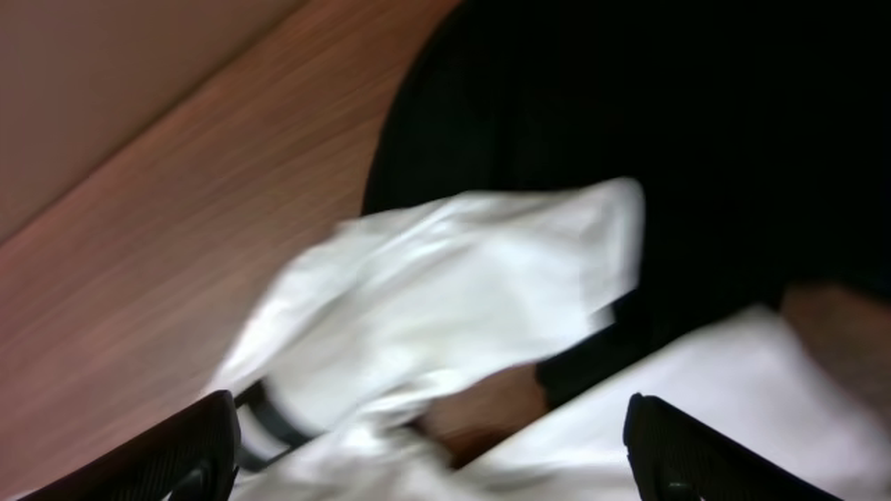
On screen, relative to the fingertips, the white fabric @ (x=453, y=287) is higher.
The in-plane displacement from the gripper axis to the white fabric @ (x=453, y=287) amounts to 6 mm right and 76 mm down.
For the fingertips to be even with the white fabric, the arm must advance 190 mm.
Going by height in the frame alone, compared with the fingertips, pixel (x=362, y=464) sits lower.
